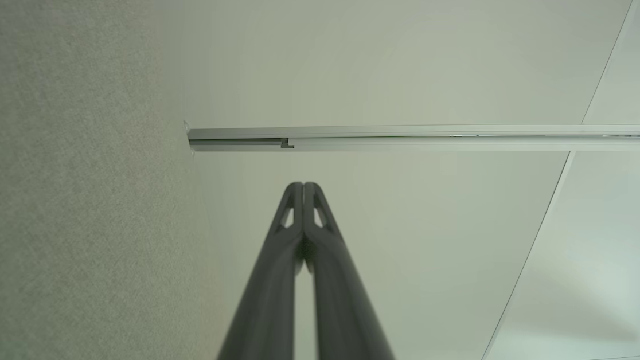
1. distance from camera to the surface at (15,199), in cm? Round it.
Estimated at 14 cm.
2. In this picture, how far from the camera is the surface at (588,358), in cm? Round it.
It's roughly 124 cm from the lens.
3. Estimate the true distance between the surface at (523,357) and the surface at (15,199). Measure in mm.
~1667 mm
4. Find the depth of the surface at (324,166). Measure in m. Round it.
Looks like 0.77 m.
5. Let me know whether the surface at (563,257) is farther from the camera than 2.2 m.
no
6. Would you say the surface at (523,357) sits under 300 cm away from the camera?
yes
